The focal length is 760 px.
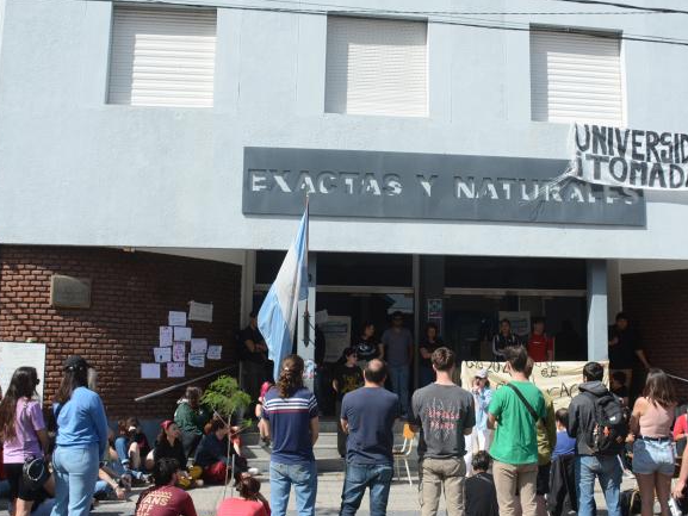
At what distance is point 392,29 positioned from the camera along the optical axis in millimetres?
12419

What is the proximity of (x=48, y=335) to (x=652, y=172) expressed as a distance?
990 centimetres

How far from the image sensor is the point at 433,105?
1211cm

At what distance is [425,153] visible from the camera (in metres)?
11.9

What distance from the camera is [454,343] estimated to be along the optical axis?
15.1 metres

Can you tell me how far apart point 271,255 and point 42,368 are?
460 centimetres

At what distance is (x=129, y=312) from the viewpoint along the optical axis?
12254mm

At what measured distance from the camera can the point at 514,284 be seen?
50.1ft

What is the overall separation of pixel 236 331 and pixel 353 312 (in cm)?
246

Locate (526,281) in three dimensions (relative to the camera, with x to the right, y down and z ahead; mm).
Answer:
(3752, 489, 15288)

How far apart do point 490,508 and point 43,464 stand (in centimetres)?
446

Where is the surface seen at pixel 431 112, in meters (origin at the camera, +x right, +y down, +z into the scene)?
(1.40, -2.33, 12.11)

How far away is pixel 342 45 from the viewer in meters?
12.3

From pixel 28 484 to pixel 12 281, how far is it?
5461mm

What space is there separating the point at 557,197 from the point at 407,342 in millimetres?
3664

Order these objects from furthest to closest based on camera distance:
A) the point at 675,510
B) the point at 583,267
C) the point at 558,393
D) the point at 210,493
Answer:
the point at 583,267
the point at 558,393
the point at 210,493
the point at 675,510

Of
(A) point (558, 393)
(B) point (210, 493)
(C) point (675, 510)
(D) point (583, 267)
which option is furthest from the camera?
(D) point (583, 267)

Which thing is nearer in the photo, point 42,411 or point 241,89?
point 42,411

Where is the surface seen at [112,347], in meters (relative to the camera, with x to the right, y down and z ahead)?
(-3.60, 1.40, 12.07)

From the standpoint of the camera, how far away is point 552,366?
1196 centimetres

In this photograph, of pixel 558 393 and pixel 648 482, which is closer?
pixel 648 482

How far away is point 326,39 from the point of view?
12.2 meters

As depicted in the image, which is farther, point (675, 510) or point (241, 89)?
point (241, 89)
